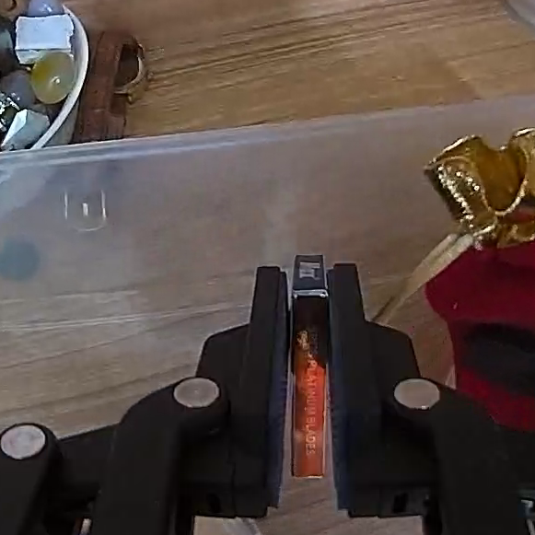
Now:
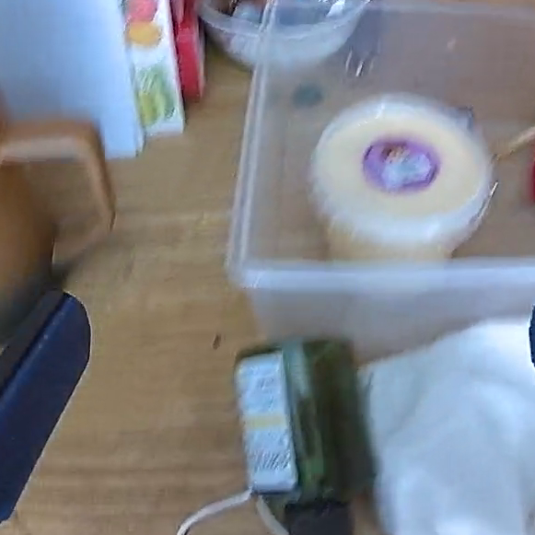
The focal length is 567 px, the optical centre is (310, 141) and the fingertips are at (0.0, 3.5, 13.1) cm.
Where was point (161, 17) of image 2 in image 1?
out of view
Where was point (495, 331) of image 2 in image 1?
out of view
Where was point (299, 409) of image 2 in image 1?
out of view
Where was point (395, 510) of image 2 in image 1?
out of view
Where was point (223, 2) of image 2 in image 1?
out of view
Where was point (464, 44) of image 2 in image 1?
[260, 160]
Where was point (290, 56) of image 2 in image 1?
out of view
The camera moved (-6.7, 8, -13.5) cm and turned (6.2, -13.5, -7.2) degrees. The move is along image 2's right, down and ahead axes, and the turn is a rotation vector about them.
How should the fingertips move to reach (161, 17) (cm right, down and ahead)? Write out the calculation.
Same point in image 1: out of view, so can't triangulate
Depth by eye ~ 26.6 cm
Right of the camera ~ -7.3 cm
Down from the camera ~ -6.1 cm
From the fingertips = (right, down, depth) - fingertips = (-7.3, -6.1, 26.6) - (0.0, 3.5, 13.1) = (-7.3, -9.6, 13.5) cm
Would closing now pinch that exact spot? no
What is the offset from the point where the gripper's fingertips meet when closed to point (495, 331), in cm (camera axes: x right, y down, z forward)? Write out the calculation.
Same point in image 1: out of view, so can't triangulate
Depth by eye ~ 18.3 cm
Right of the camera ~ 6.5 cm
Down from the camera ~ 6.7 cm
From the fingertips = (right, down, depth) - fingertips = (6.5, 6.7, 18.3) - (0.0, 3.5, 13.1) = (6.5, 3.2, 5.2) cm
Would closing now pinch that exact spot? no
